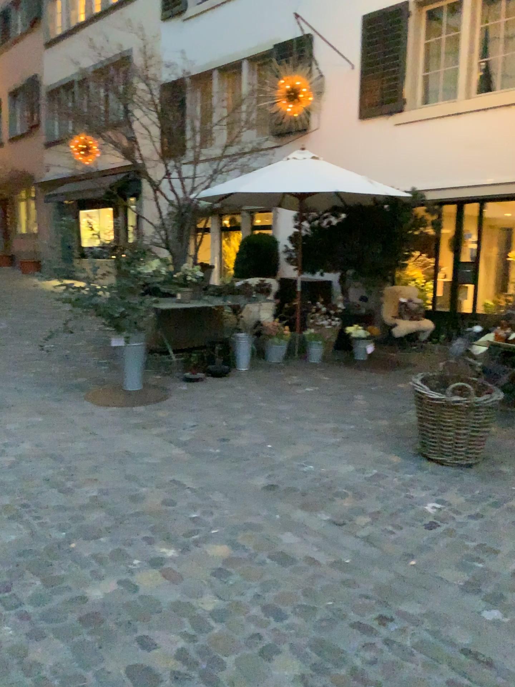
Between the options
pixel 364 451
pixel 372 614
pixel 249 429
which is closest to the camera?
pixel 372 614

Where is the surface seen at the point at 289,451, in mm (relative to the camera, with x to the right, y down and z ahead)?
(224, 771, 3818)

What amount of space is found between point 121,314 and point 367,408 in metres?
2.22

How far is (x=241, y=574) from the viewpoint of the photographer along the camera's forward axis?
2326 mm

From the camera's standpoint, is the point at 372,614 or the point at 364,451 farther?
the point at 364,451

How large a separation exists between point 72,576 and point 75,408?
2356 mm

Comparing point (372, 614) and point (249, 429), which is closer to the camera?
point (372, 614)

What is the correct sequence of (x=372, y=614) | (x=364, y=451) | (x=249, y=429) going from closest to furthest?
(x=372, y=614) → (x=364, y=451) → (x=249, y=429)

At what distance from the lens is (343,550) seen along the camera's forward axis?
2607 mm

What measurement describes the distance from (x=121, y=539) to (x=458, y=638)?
144cm

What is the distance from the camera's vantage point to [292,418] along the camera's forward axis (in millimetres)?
4477

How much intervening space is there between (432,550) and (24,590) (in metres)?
1.77

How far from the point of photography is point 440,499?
3.21 meters

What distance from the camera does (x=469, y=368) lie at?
4836 mm

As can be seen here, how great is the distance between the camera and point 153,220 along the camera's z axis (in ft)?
15.7

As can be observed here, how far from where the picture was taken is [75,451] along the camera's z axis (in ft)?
11.7

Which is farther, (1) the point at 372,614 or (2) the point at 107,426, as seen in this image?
(2) the point at 107,426

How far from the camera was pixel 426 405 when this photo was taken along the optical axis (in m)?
3.69

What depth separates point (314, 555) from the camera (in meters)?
2.54

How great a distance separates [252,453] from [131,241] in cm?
225

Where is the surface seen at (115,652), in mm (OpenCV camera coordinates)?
(-457, 1023, 1840)

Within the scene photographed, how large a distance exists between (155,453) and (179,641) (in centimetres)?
180

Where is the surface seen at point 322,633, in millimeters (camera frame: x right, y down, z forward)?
(230, 1045, 1998)
